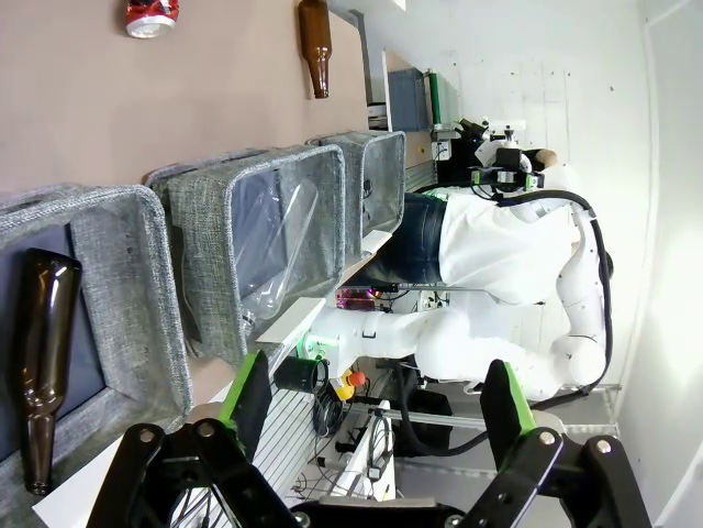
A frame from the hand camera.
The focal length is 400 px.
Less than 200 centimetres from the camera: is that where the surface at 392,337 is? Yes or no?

Yes

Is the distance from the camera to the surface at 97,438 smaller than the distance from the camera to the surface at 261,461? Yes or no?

Yes

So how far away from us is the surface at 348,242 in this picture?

Approx. 70.9 centimetres

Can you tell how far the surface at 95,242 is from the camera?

Approx. 29.3 centimetres

